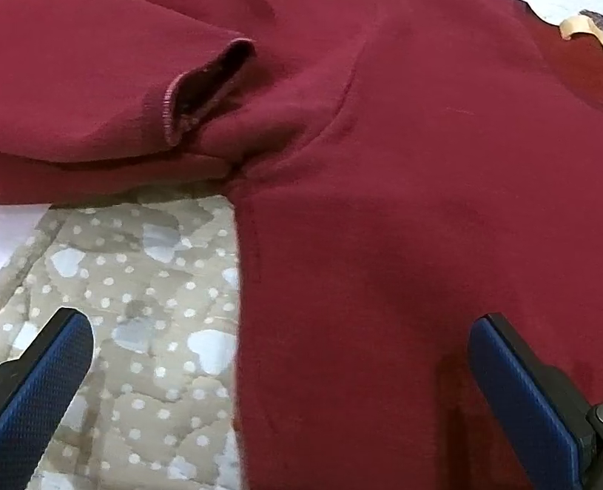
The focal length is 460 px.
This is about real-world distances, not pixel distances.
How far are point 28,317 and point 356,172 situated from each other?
5.05 inches

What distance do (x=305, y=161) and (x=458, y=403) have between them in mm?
99

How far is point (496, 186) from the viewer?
0.170m

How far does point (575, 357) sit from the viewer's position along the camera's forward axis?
136 mm

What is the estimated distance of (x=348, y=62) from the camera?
0.197m

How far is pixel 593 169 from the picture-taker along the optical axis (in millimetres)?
181

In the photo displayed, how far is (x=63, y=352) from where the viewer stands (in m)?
0.096

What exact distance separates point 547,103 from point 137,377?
22.1 cm

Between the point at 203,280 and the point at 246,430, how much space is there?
53 millimetres

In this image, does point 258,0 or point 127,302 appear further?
point 258,0

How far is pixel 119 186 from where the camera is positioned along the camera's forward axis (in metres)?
0.135

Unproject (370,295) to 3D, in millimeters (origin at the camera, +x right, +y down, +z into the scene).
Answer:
(22, 17, 146)

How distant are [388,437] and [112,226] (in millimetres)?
117

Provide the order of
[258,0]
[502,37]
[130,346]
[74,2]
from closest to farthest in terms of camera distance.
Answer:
[130,346] < [74,2] < [258,0] < [502,37]

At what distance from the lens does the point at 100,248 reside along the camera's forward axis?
0.495ft

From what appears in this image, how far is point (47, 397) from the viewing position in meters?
0.086

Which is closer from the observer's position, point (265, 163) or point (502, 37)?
point (265, 163)

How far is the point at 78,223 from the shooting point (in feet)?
0.505

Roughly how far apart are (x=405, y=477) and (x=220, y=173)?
11.5 cm

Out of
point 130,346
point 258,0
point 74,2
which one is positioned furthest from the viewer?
point 258,0

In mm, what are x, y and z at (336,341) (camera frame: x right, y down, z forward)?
(11, 30, 138)

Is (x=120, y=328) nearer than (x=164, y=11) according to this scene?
Yes

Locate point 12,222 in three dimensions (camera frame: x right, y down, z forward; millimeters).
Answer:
(-114, -6, 154)
